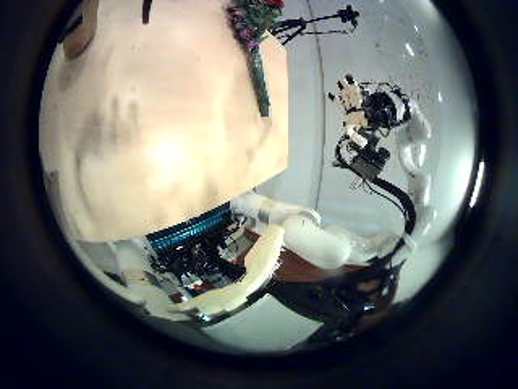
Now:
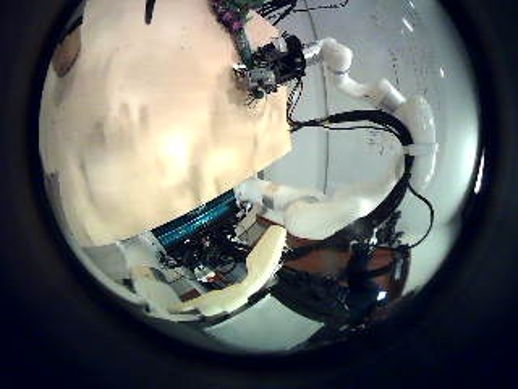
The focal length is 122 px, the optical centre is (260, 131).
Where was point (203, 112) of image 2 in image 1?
[211, 124]
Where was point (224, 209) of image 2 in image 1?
[218, 220]
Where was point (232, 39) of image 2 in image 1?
[245, 56]
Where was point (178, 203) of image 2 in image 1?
[177, 211]
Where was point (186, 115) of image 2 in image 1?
[195, 126]
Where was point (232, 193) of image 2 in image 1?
[228, 205]
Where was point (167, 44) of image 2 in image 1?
[184, 52]
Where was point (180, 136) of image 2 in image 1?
[186, 146]
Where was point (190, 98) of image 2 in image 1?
[200, 109]
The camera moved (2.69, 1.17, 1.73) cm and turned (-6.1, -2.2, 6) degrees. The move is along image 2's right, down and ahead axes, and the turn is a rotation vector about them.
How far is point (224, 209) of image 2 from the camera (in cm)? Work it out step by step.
Match in image 1: (218, 220)
Lens distortion: too large to triangulate
Depth by eye: about 40.2 cm
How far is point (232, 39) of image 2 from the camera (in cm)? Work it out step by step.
Match in image 1: (245, 56)
Lens distortion: too large to triangulate
Depth by eye: about 36.8 cm
